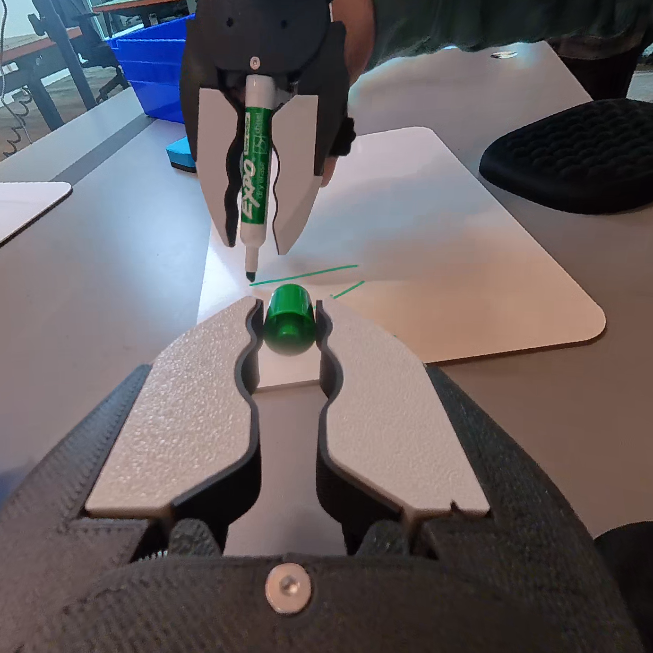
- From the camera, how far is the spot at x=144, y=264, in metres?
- 0.294 metres
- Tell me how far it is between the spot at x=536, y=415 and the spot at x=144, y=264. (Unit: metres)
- 0.281 metres
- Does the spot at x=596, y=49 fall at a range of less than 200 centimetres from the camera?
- yes
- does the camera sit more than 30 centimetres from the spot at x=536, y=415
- no
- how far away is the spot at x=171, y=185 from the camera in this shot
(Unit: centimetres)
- 39.4 centimetres
